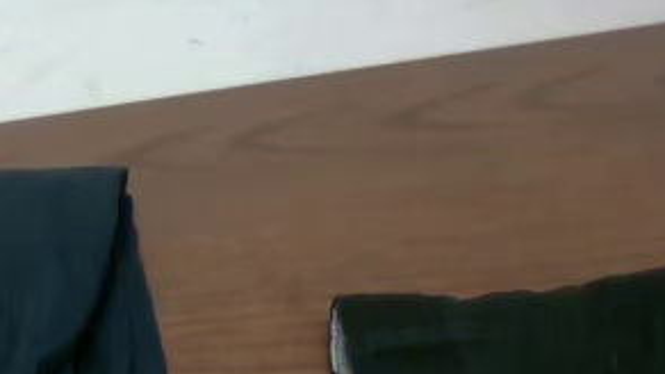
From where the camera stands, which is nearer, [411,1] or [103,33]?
[103,33]

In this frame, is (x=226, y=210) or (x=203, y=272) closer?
(x=203, y=272)

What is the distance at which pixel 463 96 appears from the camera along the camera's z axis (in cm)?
56.8

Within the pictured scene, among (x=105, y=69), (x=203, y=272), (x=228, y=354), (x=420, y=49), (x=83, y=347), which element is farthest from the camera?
(x=420, y=49)

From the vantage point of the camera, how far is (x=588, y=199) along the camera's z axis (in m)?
0.446

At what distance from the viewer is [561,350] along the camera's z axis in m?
0.317

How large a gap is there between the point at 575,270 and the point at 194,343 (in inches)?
7.49

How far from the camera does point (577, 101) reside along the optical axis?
55.2cm

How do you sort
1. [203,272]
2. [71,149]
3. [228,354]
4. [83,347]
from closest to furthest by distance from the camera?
1. [83,347]
2. [228,354]
3. [203,272]
4. [71,149]

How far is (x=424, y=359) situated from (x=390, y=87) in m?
0.318

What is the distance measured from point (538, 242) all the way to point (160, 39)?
0.320 m

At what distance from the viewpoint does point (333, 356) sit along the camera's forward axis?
1.050 ft

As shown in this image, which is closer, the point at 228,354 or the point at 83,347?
the point at 83,347

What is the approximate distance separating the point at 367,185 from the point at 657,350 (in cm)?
19.2

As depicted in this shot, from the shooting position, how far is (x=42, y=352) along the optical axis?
10.87 inches

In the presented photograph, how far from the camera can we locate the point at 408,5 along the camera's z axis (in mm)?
605

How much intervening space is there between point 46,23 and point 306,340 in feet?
1.124

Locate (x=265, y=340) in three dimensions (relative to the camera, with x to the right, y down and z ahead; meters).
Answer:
(-0.033, 0.072, 0.348)

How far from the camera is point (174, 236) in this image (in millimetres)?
424

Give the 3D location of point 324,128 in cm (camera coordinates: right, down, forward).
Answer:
(-0.8, -4.1, 53.2)

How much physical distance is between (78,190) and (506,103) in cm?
31.4

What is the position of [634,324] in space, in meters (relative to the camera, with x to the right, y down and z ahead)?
(0.121, 0.057, 0.330)

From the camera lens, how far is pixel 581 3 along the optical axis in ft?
2.094
